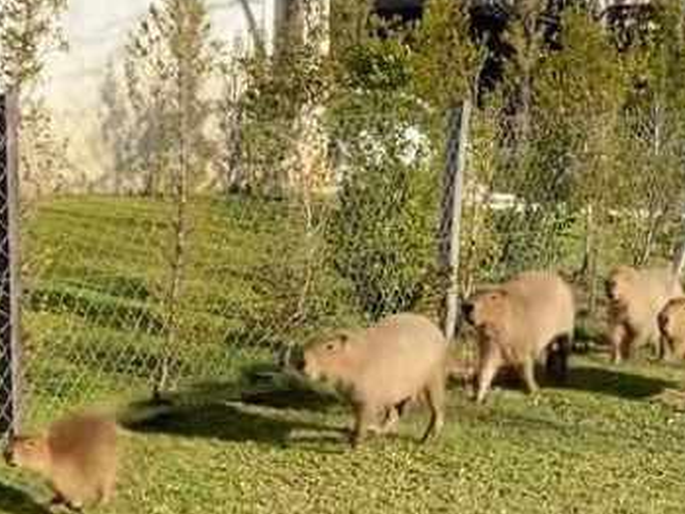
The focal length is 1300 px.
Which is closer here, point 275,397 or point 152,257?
point 275,397

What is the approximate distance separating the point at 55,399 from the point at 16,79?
163 centimetres

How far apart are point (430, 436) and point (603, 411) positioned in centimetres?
125

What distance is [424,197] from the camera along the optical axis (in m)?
7.62

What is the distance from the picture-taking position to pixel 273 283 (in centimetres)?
728

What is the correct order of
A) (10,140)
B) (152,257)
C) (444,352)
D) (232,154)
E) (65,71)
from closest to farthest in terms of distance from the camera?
(10,140)
(444,352)
(232,154)
(152,257)
(65,71)

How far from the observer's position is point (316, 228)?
23.8ft

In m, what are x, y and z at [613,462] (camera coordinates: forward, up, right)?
(6.15, -0.97, 1.28)

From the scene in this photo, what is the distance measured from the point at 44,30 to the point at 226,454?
9.13ft

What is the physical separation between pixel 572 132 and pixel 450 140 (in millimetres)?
2078

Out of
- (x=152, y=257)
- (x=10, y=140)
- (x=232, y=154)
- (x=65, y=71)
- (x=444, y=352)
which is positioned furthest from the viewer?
(x=65, y=71)

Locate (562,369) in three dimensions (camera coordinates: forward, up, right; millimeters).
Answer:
(7807, -680, 1321)

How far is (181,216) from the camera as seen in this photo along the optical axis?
255 inches

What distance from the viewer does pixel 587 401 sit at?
736cm

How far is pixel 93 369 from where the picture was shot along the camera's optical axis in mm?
7046

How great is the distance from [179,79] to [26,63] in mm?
1054

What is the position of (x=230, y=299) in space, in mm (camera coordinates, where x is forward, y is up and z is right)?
(7899, -258, -684)

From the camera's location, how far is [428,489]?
18.3 feet

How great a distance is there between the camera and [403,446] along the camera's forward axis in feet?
20.5

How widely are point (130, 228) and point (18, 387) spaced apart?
5715 millimetres

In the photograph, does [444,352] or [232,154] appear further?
[232,154]

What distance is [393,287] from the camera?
762cm

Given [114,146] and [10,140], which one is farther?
[114,146]
